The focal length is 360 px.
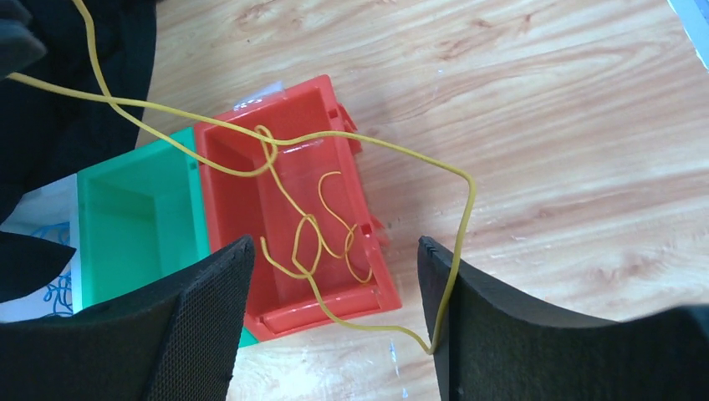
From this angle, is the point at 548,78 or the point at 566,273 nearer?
the point at 566,273

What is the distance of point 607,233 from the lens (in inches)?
10.59

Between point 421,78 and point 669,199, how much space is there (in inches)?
8.48

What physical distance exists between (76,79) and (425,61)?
39.4cm

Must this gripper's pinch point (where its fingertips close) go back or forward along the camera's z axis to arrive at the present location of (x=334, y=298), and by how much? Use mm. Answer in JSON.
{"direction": "forward", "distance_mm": 121}

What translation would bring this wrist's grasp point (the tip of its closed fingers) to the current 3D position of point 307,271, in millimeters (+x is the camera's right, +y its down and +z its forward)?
(-33, 44, 167)

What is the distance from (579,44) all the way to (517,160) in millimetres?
115

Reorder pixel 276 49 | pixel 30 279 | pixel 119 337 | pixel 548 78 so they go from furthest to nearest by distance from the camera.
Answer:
pixel 276 49, pixel 548 78, pixel 30 279, pixel 119 337

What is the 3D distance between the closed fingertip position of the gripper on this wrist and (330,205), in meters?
0.180

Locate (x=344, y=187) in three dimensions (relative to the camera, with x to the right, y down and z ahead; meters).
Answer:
(-0.006, -0.010, 0.328)

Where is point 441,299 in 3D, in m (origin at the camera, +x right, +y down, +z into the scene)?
(0.028, 0.032, 0.112)

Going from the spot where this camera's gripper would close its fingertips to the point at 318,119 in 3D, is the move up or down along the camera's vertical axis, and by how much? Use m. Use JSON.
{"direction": "up", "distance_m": 0.087}

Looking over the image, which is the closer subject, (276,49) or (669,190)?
(669,190)

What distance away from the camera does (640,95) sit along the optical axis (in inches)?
11.11

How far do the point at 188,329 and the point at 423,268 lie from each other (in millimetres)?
85

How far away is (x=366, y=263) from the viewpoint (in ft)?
1.010

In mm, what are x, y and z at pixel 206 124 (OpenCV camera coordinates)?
(-116, -60, 289)

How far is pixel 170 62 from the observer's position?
419 mm

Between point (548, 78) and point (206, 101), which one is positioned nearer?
point (548, 78)

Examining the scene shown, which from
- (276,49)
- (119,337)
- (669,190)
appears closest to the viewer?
(119,337)

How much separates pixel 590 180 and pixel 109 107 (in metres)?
0.485

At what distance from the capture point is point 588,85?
0.294 metres

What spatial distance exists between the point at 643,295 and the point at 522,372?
0.880ft

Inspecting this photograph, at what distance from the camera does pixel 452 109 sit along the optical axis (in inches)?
12.58

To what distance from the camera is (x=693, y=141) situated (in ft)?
0.874

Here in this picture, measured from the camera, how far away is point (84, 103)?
397 mm

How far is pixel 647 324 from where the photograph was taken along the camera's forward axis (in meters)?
0.039
